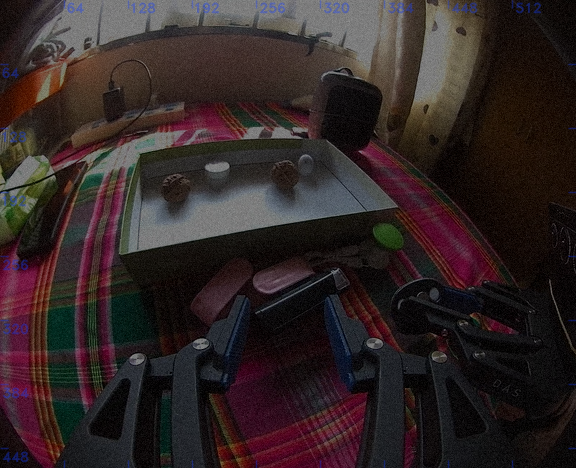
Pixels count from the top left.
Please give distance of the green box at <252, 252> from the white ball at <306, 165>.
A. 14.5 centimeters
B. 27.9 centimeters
A. 14.5 centimeters
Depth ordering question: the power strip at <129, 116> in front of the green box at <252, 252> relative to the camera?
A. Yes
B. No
B. No
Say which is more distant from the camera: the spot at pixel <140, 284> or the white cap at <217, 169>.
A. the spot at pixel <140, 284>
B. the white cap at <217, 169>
B. the white cap at <217, 169>
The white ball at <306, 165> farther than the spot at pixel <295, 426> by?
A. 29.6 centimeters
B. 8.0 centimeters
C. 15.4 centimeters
C. 15.4 centimeters
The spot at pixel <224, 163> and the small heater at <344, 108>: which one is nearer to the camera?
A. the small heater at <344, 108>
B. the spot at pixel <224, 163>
B. the spot at pixel <224, 163>
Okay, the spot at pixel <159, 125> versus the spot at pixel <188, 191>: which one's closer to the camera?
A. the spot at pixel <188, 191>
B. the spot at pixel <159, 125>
A. the spot at pixel <188, 191>
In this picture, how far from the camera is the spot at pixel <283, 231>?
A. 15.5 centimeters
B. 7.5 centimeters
A. 15.5 centimeters
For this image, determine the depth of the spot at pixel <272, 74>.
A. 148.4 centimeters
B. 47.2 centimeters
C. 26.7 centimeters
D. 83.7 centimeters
B. 47.2 centimeters
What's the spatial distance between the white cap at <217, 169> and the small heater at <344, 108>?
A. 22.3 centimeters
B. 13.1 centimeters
A. 22.3 centimeters
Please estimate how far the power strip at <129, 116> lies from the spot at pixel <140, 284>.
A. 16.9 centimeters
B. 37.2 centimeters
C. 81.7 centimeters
B. 37.2 centimeters
